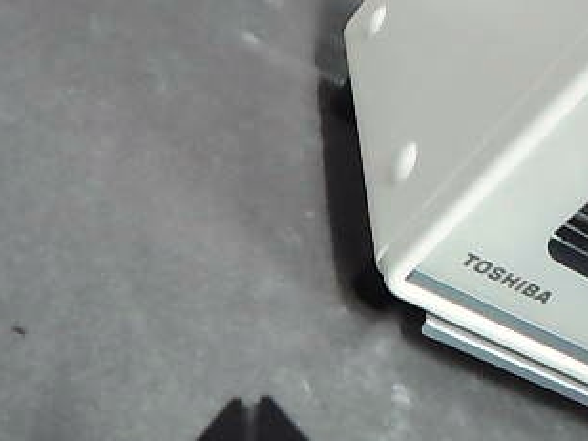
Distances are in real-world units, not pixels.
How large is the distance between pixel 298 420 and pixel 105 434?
0.245ft

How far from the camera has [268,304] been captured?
33.2 cm

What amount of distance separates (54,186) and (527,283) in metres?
0.181

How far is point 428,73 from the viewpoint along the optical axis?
367 millimetres

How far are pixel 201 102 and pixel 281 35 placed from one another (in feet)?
0.407

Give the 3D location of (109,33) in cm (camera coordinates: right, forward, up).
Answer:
(-8.7, 40.6, 8.9)

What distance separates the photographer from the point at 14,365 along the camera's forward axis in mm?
248

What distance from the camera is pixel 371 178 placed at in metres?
0.373

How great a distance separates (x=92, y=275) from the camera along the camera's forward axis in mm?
290

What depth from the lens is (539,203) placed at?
1.012 ft

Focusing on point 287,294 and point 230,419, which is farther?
point 287,294

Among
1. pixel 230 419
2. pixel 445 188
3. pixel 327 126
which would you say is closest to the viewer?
pixel 230 419

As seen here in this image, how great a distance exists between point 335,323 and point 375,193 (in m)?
0.058

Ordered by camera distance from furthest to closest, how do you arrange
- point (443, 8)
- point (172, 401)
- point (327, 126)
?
point (327, 126) → point (443, 8) → point (172, 401)

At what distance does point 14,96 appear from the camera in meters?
0.334

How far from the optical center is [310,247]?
375 mm

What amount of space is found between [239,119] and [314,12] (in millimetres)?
180

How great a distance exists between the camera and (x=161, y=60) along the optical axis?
41.5cm

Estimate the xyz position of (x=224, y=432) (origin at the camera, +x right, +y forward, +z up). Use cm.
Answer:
(-0.9, 10.9, -2.7)

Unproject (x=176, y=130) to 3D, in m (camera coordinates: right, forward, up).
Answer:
(-0.052, 0.381, 0.040)

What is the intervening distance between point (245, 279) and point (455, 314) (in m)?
0.083

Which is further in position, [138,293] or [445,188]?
[445,188]

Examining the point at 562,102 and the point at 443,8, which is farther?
the point at 443,8
